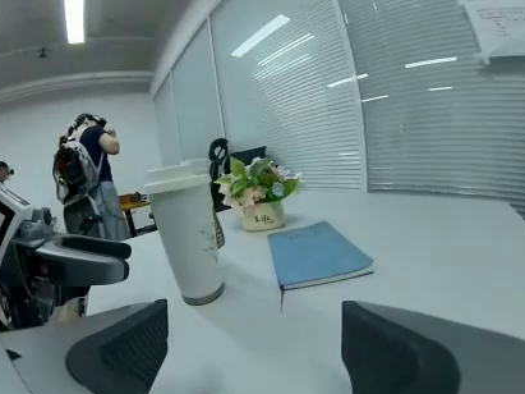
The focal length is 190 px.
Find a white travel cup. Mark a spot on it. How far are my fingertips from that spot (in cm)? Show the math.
Where the fingertips would meet: pixel (237, 299), depth ≈ 10.7 cm
White travel cup: pixel (179, 196), depth ≈ 22.0 cm
Ahead = object depth - fingertip depth = 22.0 - 10.7 = 11.3 cm
Right of the fingertips ≈ -7.6 cm
Down from the fingertips ≈ -6.8 cm
Distance = sqrt(ahead^2 + right^2 + down^2) = sqrt(11.3^2 + (-7.6)^2 + (-6.8)^2) = 15.2 cm
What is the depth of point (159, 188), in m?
0.214
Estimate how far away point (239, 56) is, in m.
1.246
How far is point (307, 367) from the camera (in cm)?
15.0
